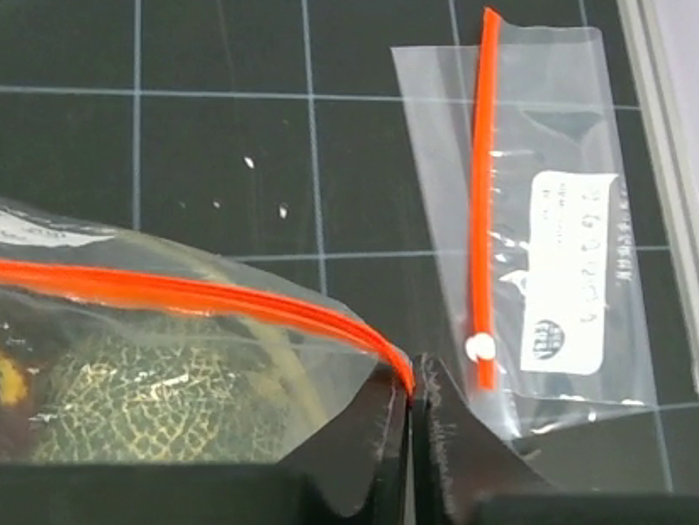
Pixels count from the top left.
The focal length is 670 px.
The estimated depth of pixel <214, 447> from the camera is 36.8 cm.
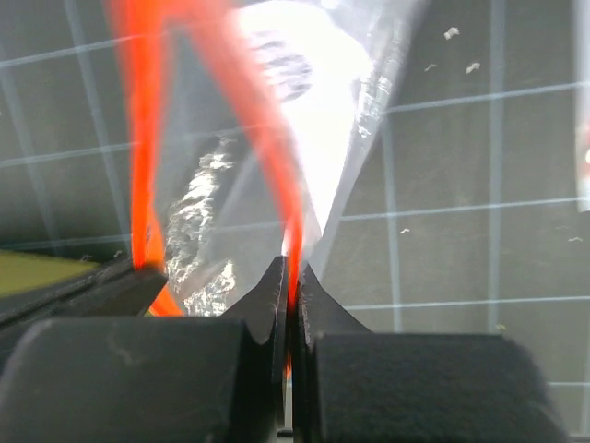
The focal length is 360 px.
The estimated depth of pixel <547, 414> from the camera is 3.0 cm.
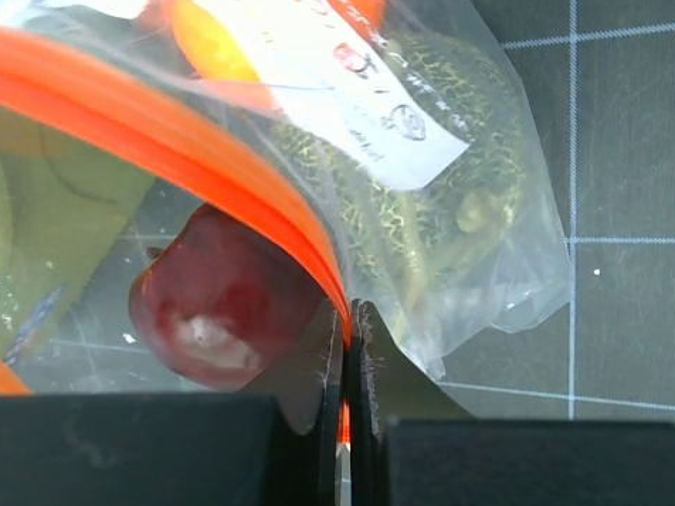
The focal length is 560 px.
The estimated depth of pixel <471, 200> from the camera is 24.8 cm.
